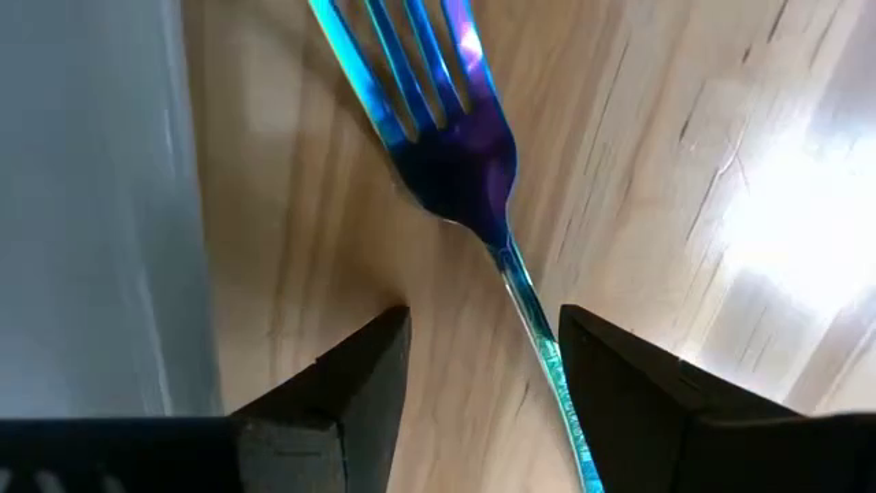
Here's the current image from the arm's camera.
Q: Say how the jaws should travel, in their own frame, to arrive at the slim iridescent-blue metal fork at (452, 151).
A: left: 0.4 in, then up: 1.7 in, then back: 0.4 in
